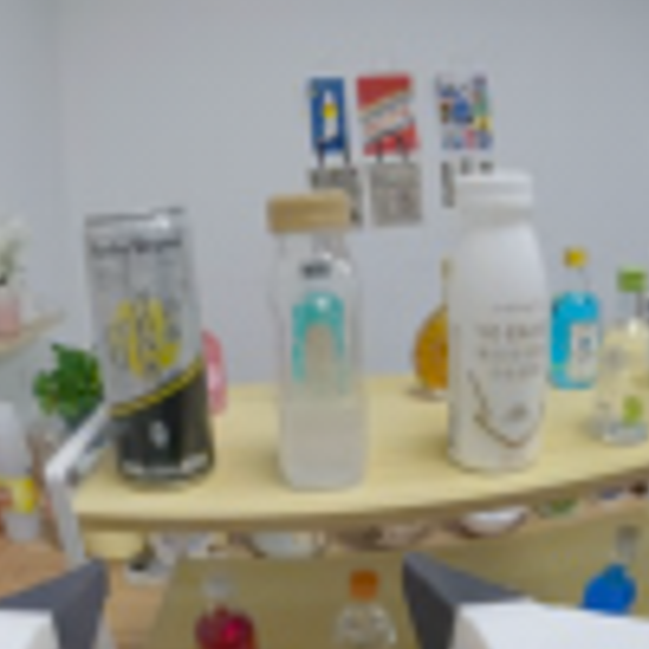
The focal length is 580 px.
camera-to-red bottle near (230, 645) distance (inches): 12.1
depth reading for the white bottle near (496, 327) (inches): 10.3
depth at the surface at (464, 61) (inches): 77.0
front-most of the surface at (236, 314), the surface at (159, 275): surface at (159, 275)
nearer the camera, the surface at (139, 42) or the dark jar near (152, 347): dark jar near (152, 347)
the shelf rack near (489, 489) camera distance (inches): 10.4
